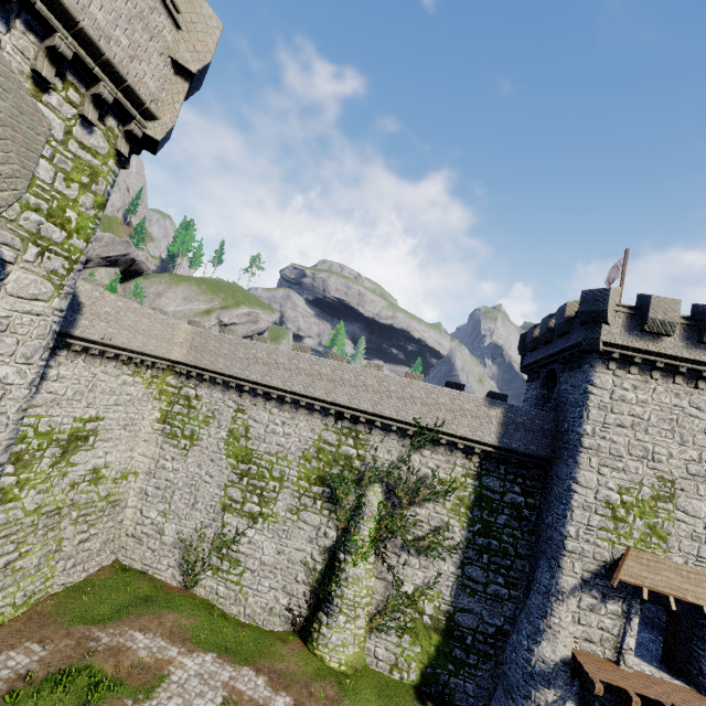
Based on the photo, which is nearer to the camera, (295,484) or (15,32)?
(15,32)

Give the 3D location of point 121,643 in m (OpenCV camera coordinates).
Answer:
(-10.73, 13.50, 16.39)

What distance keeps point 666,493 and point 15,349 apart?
2477 centimetres

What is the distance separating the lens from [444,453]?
21.2 m

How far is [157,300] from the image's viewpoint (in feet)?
194

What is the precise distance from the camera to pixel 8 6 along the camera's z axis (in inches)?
240

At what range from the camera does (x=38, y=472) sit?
1719 centimetres

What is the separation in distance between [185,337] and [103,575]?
584 inches

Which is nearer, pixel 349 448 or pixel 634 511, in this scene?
pixel 634 511

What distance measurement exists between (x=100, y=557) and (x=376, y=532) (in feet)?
54.5

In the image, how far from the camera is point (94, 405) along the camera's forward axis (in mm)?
19422

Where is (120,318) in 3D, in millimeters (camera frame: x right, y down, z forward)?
(-12622, -1889, 19188)

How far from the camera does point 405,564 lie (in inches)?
787

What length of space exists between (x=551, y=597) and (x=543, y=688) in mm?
3618

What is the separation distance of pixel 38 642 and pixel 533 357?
1228 inches

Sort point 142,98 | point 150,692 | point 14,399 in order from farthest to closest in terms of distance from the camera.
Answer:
point 150,692 → point 142,98 → point 14,399

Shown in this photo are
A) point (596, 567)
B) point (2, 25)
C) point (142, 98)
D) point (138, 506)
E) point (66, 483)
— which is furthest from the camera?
point (138, 506)

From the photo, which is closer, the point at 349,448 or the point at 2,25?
the point at 2,25

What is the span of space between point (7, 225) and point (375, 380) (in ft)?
58.3

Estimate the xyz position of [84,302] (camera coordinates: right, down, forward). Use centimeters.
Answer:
(-1291, -241, 1697)

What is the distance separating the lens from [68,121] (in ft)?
24.4

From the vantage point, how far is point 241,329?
66.4 m

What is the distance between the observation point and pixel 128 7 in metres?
7.71
